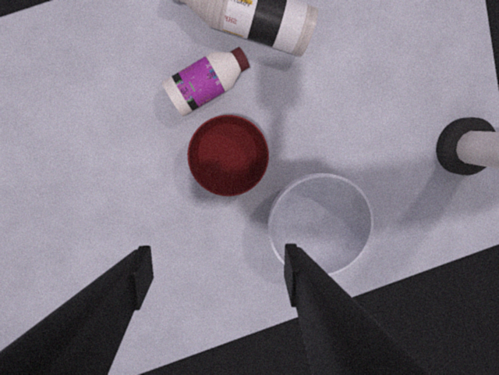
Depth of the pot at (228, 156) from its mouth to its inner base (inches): 1.9
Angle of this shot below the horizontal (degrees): 77
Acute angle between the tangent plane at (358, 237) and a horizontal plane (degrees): 76
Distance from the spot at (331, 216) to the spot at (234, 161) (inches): 7.0
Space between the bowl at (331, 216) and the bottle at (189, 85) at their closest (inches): 6.0
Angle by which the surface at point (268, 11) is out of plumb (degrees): 87
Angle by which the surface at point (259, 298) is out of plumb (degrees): 90
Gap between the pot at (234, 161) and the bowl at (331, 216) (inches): 1.2
